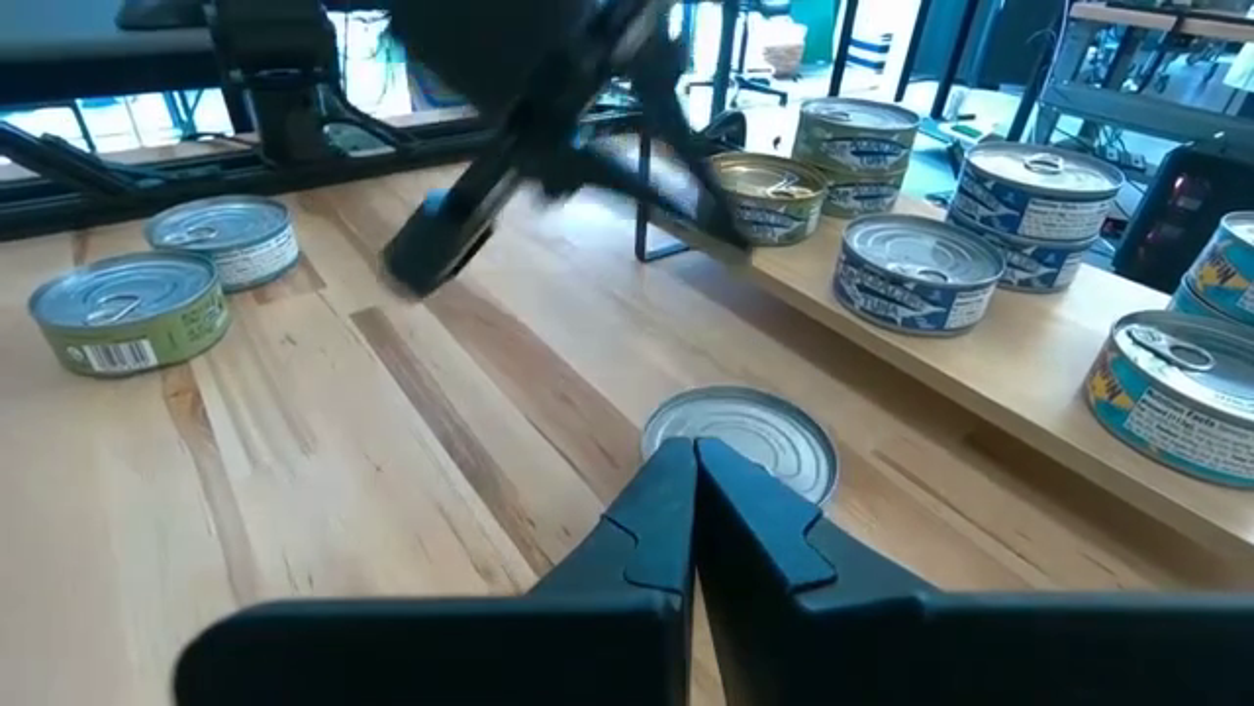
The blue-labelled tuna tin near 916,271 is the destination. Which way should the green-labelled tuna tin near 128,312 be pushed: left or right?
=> right
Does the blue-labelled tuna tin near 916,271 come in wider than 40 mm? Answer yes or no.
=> yes
